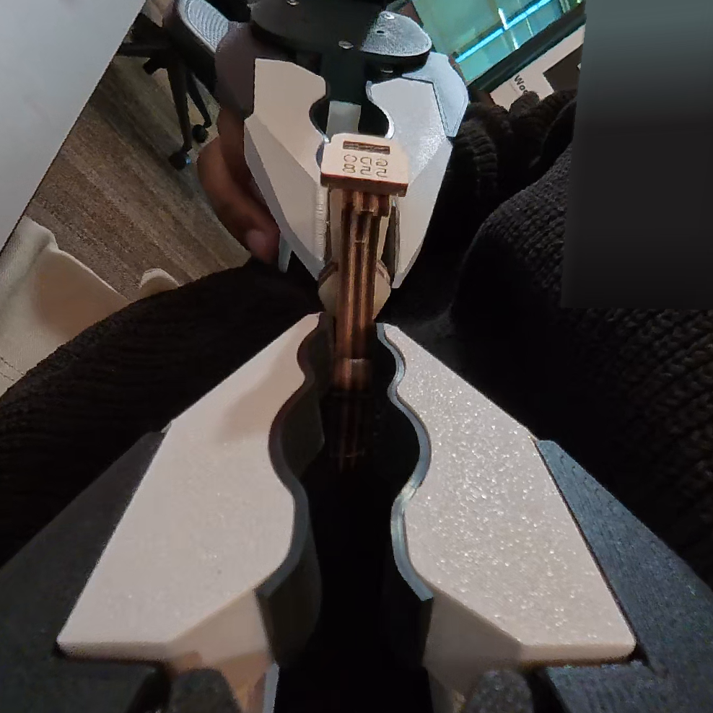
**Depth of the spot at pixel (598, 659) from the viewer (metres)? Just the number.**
0.062

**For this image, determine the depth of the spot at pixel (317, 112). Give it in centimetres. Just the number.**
19.9

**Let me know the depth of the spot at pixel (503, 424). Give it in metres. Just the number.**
0.097

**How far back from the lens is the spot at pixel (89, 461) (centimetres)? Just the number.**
17.6

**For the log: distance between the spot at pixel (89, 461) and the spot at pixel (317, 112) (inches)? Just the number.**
5.3

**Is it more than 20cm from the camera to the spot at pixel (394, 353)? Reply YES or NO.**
NO.

